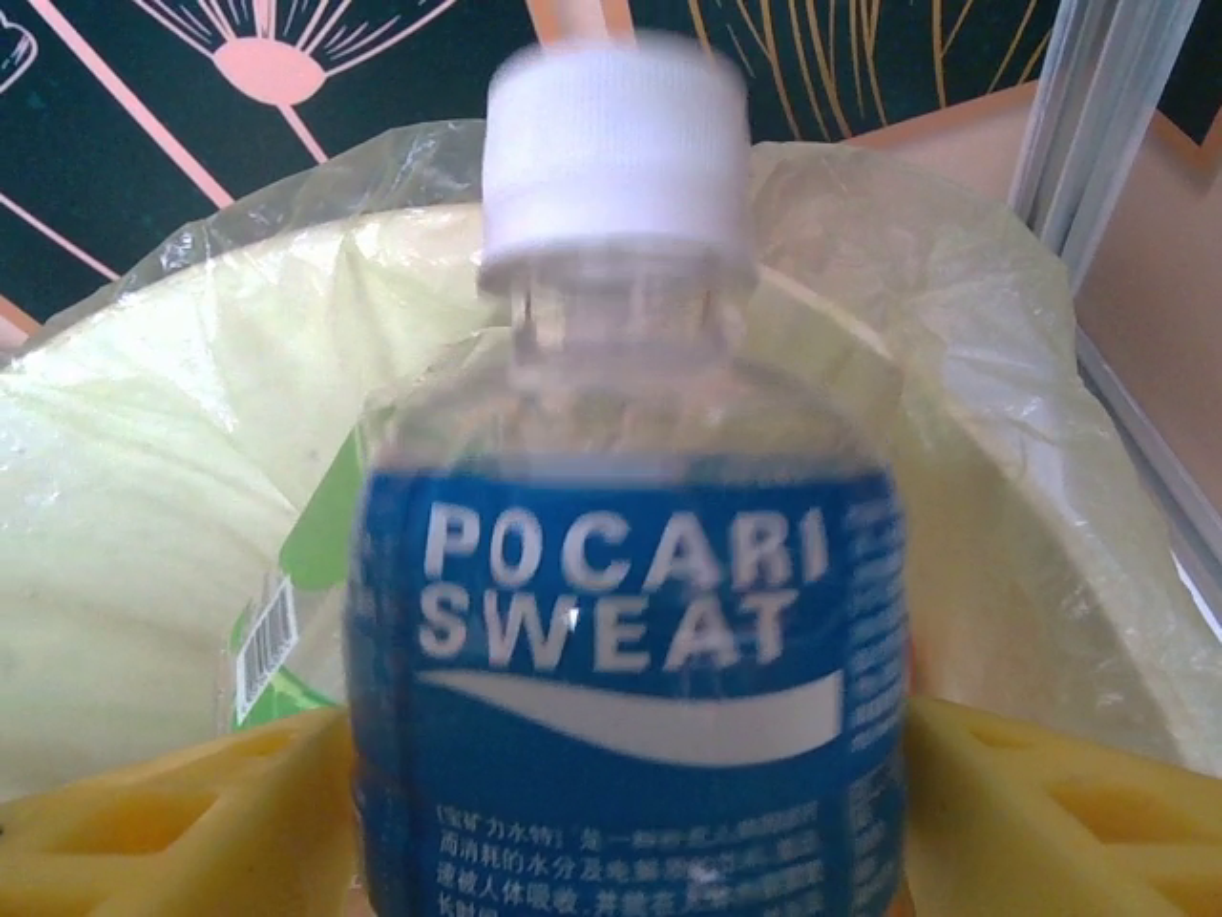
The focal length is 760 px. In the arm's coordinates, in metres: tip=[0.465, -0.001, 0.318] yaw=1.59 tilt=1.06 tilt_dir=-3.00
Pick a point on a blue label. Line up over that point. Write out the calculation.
Blue label: pixel (621, 650)
Going straight down, the gripper lands at: (627, 745)
Error right in the picture ~ 0.007 m
Error up in the picture ~ 0.000 m
Picture right, in the arm's axes = (cos(yaw), sin(yaw)) = (cos(1.59), sin(1.59)) = (-0.019, 1.000)
Picture up, in the arm's axes = (-sin(yaw), cos(yaw)) = (-1.000, -0.019)
Move = error right * picture right + error up * picture up = 0.007 * (-0.019, 1.000) + 0.000 * (-1.000, -0.019) = (0.000, 0.007) m
Target = tip + move = (0.465, -0.001) + (0.000, 0.007) = (0.465, 0.006) m
Length of the move = sqrt(0.000**2 + 0.007**2) = 0.007 m
Lined up already (within 0.02 m)? 0.007 < 0.02, so yes
